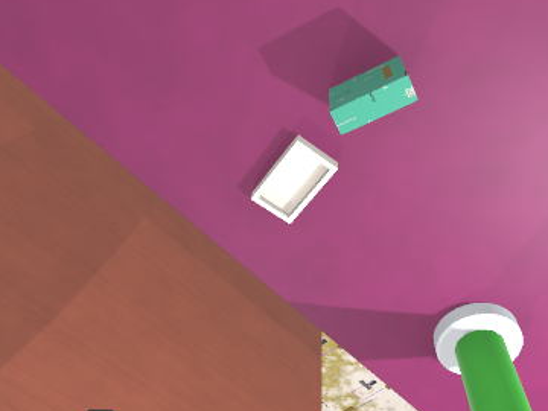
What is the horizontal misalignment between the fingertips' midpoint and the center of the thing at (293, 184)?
4.9 inches.
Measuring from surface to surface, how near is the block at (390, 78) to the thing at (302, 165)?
1.5 inches.
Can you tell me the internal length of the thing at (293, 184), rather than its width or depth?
2.4 inches.
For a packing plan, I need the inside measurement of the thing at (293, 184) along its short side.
1.3 inches.
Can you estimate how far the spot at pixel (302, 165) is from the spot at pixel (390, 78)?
4.6 inches.
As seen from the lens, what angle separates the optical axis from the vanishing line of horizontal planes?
60 degrees.
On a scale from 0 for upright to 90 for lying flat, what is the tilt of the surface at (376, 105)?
90 degrees.
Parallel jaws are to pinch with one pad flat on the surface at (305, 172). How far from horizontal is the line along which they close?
90 degrees.
